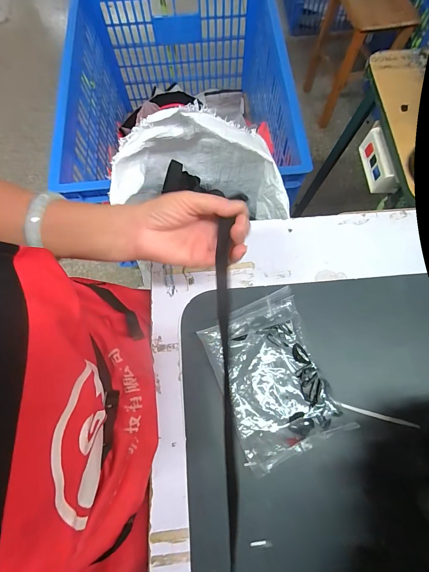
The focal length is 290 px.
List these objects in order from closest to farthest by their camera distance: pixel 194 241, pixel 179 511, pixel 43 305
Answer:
1. pixel 43 305
2. pixel 194 241
3. pixel 179 511

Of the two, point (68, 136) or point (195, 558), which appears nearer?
point (195, 558)

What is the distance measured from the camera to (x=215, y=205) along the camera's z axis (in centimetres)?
28.8

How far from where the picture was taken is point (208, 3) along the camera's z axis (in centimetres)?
97.4

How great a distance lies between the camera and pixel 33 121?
137.5cm

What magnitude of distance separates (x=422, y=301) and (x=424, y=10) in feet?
4.493

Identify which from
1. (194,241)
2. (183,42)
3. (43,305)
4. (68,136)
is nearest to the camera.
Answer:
(43,305)

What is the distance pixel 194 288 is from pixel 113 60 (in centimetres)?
112.7

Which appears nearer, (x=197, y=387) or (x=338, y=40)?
(x=197, y=387)

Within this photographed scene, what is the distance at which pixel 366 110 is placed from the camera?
0.634 m

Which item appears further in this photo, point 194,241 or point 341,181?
point 341,181

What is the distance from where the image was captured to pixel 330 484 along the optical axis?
34.4 centimetres

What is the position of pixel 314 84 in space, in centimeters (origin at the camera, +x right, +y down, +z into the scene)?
(49.3, -99.4, 143.6)

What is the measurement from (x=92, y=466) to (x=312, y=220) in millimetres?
417

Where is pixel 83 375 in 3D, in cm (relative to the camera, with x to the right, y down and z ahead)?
(-9.7, 6.6, 21.6)

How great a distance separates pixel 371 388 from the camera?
38.5 centimetres

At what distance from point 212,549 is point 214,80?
1459 mm

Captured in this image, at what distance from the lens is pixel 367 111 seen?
646mm

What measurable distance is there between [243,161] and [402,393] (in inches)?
19.43

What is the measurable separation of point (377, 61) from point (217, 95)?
2.019 feet

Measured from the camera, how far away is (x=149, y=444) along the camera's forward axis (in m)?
0.324

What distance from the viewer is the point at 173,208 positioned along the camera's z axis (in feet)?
0.920

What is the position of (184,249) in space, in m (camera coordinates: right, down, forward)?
(-0.030, -0.037, 0.300)
